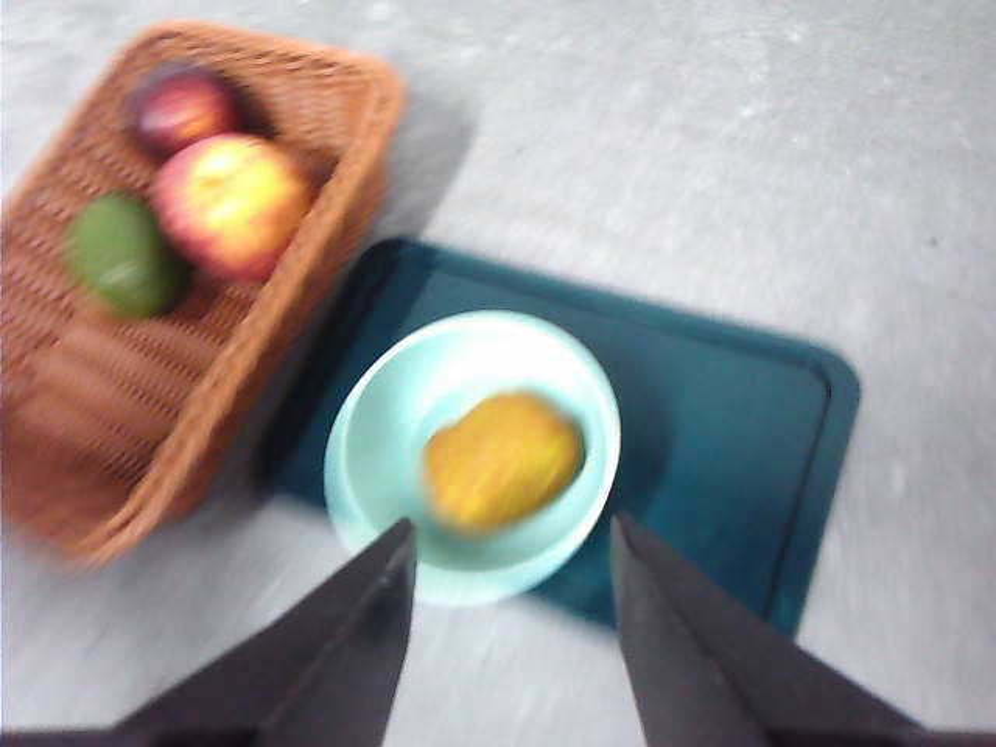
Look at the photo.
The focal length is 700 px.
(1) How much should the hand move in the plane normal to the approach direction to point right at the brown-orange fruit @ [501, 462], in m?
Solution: Left: 0.004m and down: 0.070m
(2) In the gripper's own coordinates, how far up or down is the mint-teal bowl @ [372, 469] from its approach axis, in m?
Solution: Down: 0.080m
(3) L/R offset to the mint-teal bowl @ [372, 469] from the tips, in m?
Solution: Left: 0.061m
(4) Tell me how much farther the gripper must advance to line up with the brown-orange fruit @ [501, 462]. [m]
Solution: 0.157m
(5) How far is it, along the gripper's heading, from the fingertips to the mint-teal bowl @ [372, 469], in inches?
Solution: 6.7in
